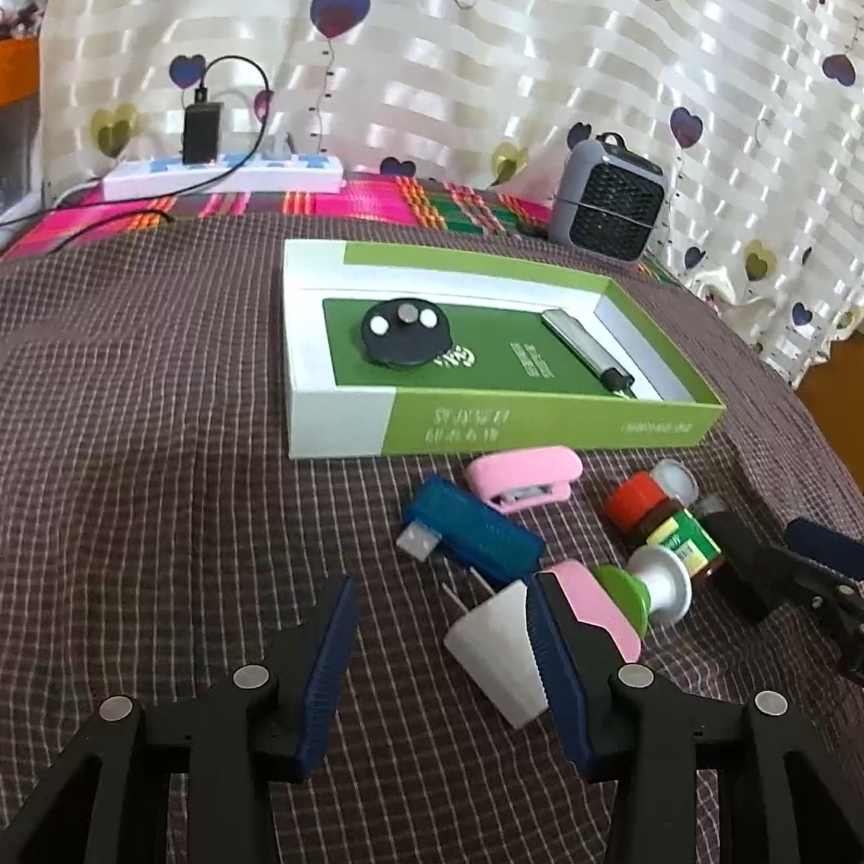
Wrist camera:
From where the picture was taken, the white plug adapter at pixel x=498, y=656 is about 13.5 centimetres away.
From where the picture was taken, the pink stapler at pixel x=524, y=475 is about 18.6 centimetres away.
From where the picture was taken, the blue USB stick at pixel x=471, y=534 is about 16.8 centimetres away.
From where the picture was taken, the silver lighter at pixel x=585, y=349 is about 28.7 centimetres away.
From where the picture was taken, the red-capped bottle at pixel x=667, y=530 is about 17.8 centimetres away.
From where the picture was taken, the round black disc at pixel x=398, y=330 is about 23.2 centimetres away.
